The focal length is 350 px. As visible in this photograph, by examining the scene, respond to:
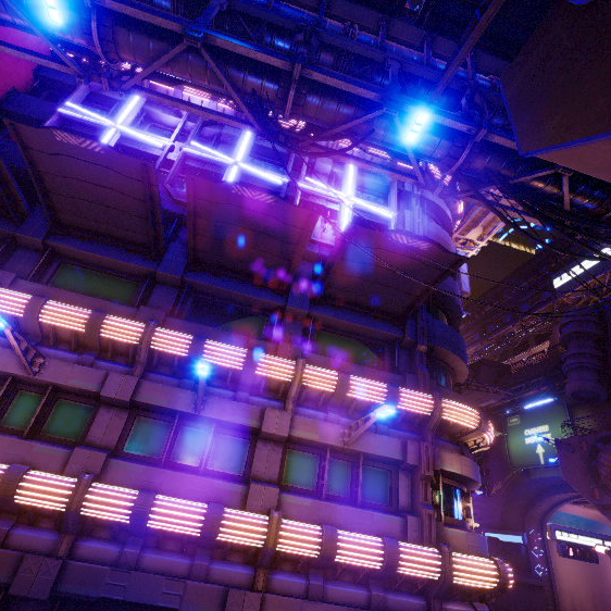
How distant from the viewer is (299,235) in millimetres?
11484

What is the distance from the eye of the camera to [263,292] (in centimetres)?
1361

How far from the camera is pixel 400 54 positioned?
10.2 metres

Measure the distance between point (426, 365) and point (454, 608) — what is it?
768 cm

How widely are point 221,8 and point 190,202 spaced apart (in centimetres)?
508

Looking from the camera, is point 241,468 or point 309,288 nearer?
point 241,468

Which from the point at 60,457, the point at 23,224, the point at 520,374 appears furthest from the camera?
the point at 520,374

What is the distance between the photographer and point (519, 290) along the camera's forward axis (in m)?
62.1

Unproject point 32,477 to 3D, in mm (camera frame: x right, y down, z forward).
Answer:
(-6912, 4345, 8519)

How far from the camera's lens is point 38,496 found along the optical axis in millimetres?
8404

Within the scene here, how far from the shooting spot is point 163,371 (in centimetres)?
1159

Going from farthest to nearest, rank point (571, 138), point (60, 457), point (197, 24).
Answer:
1. point (60, 457)
2. point (197, 24)
3. point (571, 138)

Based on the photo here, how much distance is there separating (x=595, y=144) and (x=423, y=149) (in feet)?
17.4

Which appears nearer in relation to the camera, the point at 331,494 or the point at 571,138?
the point at 571,138

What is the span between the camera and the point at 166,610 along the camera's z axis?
8723 mm

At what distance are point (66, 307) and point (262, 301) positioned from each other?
652 cm

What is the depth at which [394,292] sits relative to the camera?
13399 millimetres

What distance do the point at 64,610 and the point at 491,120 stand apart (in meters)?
18.3

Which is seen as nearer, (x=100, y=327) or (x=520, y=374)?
(x=100, y=327)

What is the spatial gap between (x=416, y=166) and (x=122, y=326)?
10230 millimetres

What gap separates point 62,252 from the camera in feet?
41.1

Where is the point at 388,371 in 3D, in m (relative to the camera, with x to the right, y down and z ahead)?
(3.29, 2.62, 14.01)

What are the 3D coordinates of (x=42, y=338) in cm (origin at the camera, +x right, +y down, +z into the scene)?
(-860, 108, 1105)
